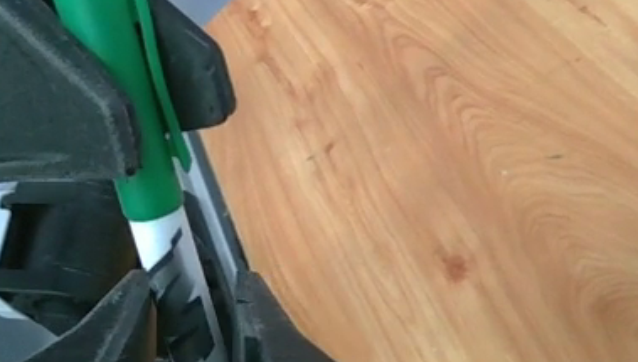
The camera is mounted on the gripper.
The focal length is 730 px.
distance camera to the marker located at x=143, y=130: 0.113 m
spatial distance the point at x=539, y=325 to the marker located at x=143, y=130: 0.283 m
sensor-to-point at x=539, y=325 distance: 0.353 m
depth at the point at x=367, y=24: 0.514 m
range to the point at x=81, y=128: 0.110 m
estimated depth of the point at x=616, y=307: 0.337 m
